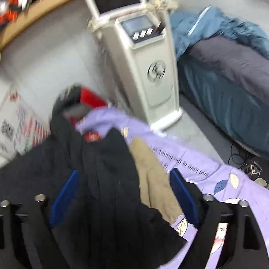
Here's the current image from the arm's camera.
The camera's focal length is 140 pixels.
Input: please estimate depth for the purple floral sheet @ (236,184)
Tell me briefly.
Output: The depth of the purple floral sheet @ (236,184) is 311 mm.
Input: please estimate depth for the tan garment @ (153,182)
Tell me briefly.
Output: The depth of the tan garment @ (153,182) is 289 mm.
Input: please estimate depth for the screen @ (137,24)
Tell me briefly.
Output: The depth of the screen @ (137,24) is 591 mm.
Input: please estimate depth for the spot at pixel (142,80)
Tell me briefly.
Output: The depth of the spot at pixel (142,80) is 835 mm.
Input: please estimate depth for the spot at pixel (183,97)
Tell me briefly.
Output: The depth of the spot at pixel (183,97) is 1410 mm.
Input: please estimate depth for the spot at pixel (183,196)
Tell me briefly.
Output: The depth of the spot at pixel (183,196) is 85 mm.
